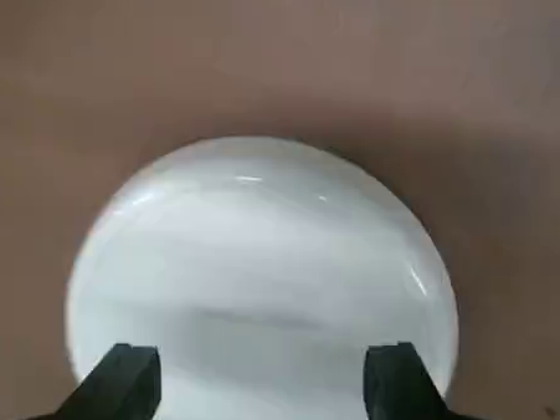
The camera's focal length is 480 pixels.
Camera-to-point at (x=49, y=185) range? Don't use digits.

twenty-four centimetres

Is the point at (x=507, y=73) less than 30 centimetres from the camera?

yes

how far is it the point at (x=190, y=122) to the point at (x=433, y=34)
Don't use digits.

eleven centimetres

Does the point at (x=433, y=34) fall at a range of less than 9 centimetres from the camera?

no

